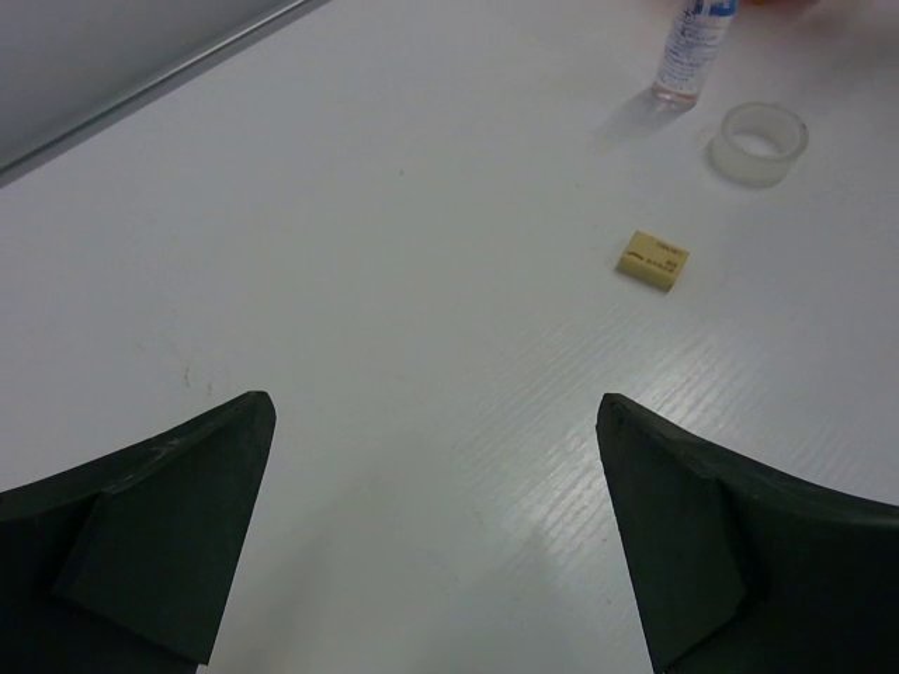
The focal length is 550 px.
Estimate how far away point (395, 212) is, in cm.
34.0
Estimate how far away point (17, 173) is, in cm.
38.0
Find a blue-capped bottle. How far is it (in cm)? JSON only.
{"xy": [700, 27], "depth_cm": 31.4}
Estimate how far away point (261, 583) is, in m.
0.252
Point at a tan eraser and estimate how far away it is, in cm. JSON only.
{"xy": [651, 260], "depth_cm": 30.1}
